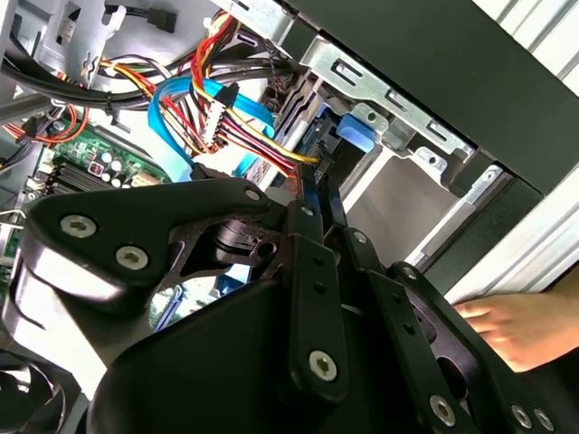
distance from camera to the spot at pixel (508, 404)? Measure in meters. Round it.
0.08 m from the camera.
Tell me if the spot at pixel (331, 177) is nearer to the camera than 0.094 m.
No
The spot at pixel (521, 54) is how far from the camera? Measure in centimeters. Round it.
13 cm.
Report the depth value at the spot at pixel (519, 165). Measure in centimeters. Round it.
Around 15 cm.
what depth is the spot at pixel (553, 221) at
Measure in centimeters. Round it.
About 37 cm.
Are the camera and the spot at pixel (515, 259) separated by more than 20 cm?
Yes
